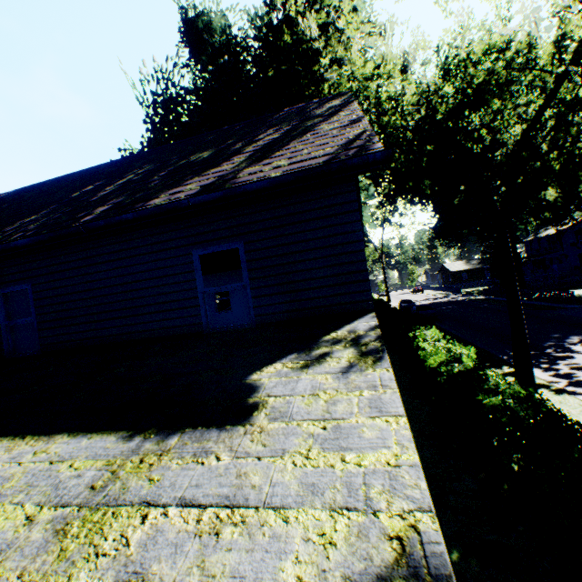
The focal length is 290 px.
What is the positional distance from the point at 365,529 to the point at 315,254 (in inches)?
157

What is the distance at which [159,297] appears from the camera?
5684 mm

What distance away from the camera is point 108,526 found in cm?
174

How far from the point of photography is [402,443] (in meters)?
1.93

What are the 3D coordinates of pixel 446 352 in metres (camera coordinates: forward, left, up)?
(10.23, -5.45, -2.16)

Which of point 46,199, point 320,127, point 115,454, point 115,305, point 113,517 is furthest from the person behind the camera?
point 46,199

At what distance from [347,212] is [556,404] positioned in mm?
10394

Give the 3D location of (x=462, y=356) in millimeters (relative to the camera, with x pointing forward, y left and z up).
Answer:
(9641, -5679, -2154)

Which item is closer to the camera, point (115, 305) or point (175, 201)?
point (175, 201)

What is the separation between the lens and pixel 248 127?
9453 mm

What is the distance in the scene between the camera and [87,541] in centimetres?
167

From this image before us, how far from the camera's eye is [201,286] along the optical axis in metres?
5.47

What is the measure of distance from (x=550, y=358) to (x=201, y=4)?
31.5m

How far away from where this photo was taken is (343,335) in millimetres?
4035

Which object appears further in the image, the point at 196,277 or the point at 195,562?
the point at 196,277

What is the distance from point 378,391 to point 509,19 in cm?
1215

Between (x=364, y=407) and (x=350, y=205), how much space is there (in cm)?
345

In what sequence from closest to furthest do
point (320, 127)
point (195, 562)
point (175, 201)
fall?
point (195, 562) → point (175, 201) → point (320, 127)

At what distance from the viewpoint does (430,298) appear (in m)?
55.2

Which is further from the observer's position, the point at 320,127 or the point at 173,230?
the point at 320,127

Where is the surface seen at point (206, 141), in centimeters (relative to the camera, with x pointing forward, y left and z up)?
(955, 276, 491)

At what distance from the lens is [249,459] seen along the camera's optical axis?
2.05 m

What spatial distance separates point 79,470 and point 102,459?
0.16 meters
